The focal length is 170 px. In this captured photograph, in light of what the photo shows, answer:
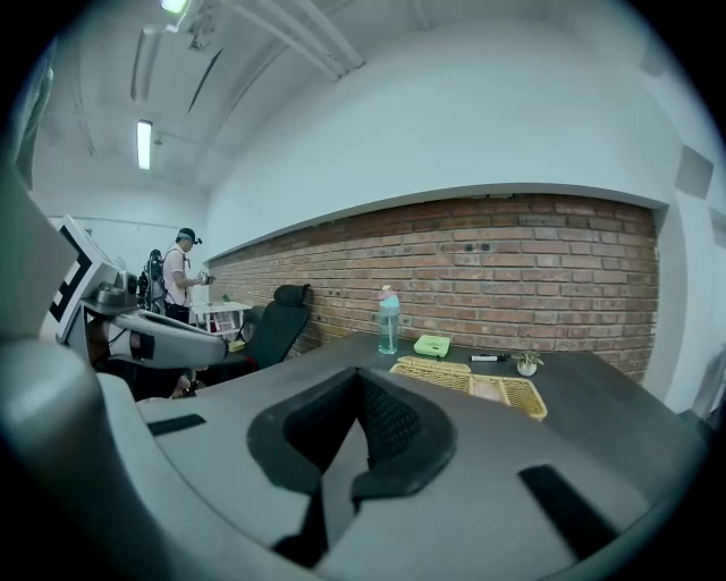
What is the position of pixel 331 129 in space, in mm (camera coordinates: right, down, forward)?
(-204, -1062, 921)

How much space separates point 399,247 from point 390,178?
343 mm

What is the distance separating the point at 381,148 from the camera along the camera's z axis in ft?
2.446

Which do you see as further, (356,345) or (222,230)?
(222,230)

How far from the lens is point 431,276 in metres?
0.777

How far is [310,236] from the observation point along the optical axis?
1.207 metres

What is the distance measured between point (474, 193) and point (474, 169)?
0.332ft

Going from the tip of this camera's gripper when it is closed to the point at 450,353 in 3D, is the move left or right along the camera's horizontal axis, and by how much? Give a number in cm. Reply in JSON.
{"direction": "right", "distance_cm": 37.4}

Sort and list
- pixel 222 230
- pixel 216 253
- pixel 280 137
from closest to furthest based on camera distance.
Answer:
pixel 280 137
pixel 222 230
pixel 216 253

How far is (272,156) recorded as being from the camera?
1.317m

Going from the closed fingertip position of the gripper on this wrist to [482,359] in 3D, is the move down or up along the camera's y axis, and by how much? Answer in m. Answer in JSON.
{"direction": "down", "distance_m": 0.223}

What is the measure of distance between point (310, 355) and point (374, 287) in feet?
1.609

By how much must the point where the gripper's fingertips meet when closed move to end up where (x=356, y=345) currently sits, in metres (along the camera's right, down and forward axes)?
(-0.016, 0.222, 0.649)

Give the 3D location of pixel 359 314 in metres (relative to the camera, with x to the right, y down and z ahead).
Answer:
(-0.016, 0.173, 0.993)

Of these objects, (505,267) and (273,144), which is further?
(273,144)

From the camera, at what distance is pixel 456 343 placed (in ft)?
2.344

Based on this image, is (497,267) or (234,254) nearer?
(497,267)

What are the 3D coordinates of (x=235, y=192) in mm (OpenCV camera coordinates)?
(-1705, -1258, 1834)

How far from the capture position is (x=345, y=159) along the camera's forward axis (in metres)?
0.865

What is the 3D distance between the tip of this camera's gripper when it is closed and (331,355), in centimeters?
59.0

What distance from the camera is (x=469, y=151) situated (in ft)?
1.761

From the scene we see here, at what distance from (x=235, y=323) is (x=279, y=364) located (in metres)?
1.541

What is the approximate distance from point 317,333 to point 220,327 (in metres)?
1.192

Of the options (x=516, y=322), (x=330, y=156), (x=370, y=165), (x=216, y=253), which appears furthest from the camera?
(x=216, y=253)

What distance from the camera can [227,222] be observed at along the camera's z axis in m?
1.947

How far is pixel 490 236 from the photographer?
0.632 m

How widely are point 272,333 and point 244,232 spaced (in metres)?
1.253
